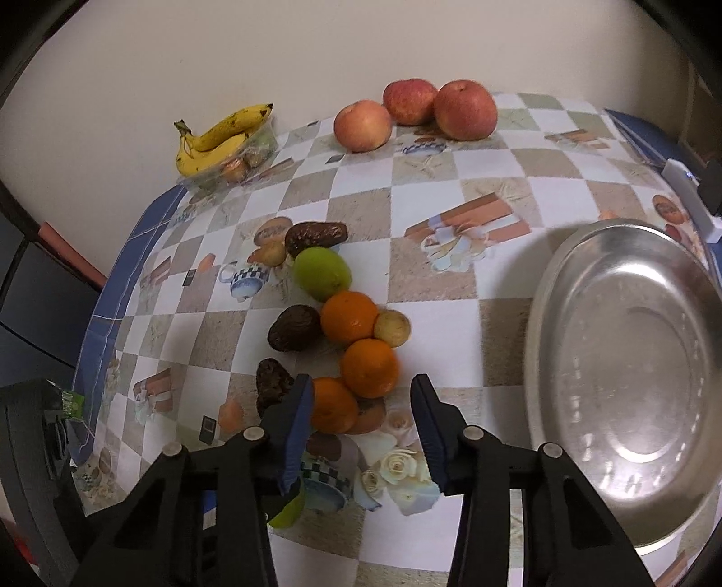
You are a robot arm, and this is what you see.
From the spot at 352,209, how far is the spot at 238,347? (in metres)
Close to 0.166 metres.

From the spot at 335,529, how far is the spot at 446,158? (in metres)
Close to 0.337 metres.

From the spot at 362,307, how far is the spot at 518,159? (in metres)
Close to 0.224 metres.

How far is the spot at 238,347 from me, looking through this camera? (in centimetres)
The depth is 22.7 centimetres.

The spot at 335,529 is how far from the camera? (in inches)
5.4 inches from the camera.

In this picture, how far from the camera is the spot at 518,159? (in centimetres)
It's about 21.7 centimetres away.

